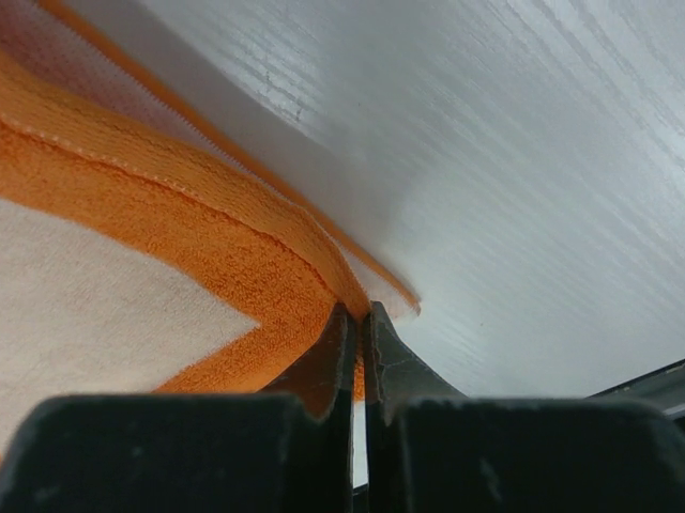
please estimate depth for the spot at pixel 74,128 That's 122 millimetres.
Could you tell me how far apart the spot at pixel 615,47 and the spot at pixel 74,128 really are? Close to 136 millimetres.
Which is closer to the camera if you compare the spot at pixel 615,47 and the spot at pixel 44,337? The closer one is the spot at pixel 615,47.
When you look at this picture and think about how far things are from the camera, which would you say is nearer, the spot at pixel 33,172 or the spot at pixel 427,482? The spot at pixel 427,482 is nearer the lens.
Depth to the spot at pixel 298,155, please. Close to 133 millimetres.
What's the depth of the spot at pixel 51,127 in this frame? About 122 millimetres.
